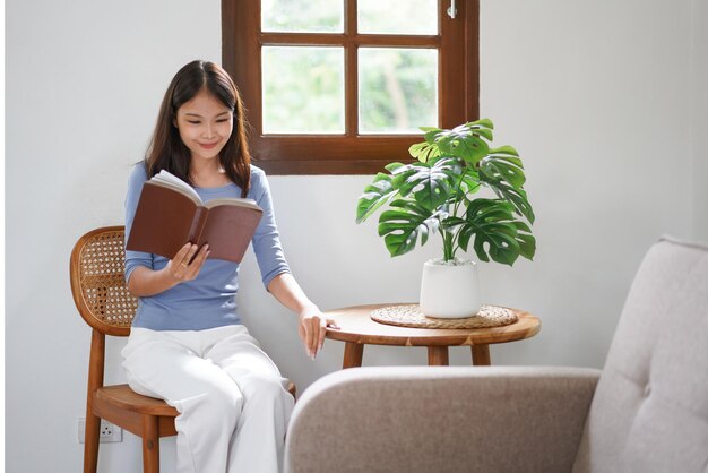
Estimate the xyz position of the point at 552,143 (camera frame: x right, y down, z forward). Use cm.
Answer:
(56, -27, 255)

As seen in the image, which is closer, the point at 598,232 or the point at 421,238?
the point at 421,238

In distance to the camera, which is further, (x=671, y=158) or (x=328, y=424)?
(x=671, y=158)

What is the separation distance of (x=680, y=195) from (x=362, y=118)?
955 mm

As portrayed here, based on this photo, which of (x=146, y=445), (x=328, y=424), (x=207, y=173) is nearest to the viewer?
(x=328, y=424)

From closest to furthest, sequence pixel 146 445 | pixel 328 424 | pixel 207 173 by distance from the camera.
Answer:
pixel 328 424, pixel 146 445, pixel 207 173

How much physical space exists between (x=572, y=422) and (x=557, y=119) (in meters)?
1.27

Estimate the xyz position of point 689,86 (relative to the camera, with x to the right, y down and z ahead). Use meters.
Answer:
(0.97, -0.43, 2.60)

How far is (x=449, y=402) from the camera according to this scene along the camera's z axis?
1.45 metres

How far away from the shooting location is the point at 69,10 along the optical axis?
2369mm

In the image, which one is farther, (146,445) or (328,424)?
(146,445)

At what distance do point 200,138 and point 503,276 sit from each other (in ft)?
3.15

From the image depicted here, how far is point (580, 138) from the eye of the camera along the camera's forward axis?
2561mm

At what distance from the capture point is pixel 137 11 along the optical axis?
2.39 m

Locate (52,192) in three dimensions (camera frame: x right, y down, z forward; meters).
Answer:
(-0.80, -0.12, 2.38)

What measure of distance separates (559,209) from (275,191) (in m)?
0.81

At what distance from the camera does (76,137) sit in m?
2.38

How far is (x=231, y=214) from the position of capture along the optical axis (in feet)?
6.00

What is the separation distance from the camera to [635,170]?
259 centimetres

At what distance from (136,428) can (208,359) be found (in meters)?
0.23

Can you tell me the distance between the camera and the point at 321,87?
2533mm

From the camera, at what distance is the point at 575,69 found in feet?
8.36

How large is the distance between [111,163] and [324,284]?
26.1 inches
